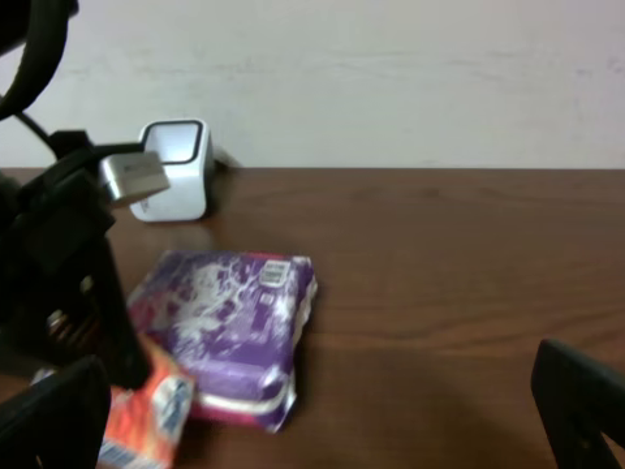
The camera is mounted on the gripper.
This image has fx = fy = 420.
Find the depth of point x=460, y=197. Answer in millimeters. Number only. 518
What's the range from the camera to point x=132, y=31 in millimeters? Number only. 526
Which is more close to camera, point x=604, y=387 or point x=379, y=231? point x=604, y=387
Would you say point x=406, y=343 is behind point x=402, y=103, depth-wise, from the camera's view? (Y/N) N
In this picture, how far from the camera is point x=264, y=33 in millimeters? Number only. 515
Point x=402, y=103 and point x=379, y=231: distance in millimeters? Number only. 194
